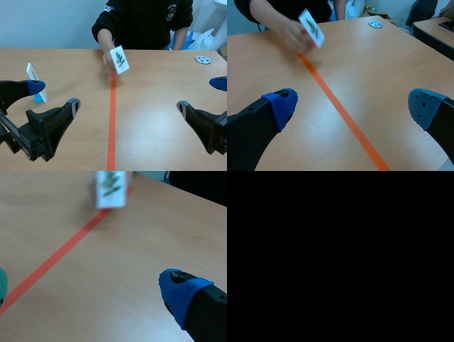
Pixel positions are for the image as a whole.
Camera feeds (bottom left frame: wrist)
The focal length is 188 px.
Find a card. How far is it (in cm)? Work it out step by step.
Position in the image: (110, 181)
Edges: (96, 183), (127, 183)
Size in pixels = 127 - 96 = 31 px
Physical size ≈ 6.3 cm
Distance = focal length · physical size / size in pixels = 188 · 6.3 / 31 = 38.2 cm
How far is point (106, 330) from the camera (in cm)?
31.4
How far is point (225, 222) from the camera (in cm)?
50.1
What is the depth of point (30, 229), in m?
0.436
